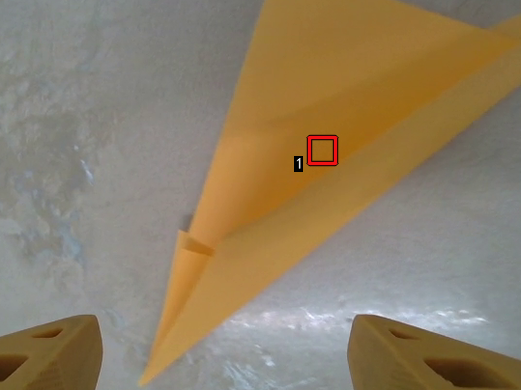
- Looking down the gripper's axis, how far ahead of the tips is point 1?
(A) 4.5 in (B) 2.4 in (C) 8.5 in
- (B)
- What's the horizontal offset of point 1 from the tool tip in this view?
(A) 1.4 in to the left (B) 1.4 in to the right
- (B)
